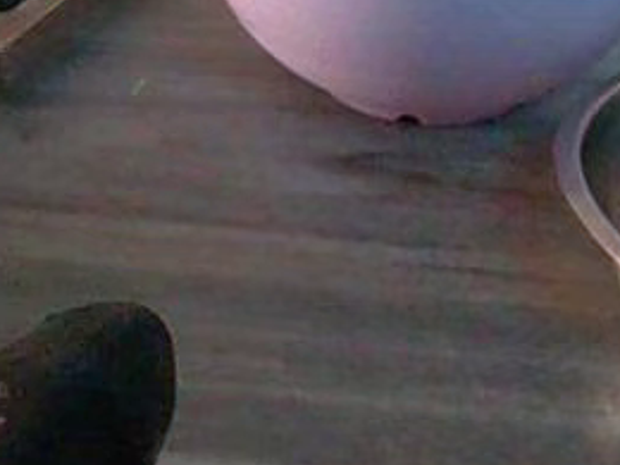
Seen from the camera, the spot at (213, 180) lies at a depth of 26cm.
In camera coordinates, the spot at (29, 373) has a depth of 8cm.
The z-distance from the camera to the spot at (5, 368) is 8cm.
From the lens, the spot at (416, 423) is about 18cm away.
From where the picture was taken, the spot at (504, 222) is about 24cm away.
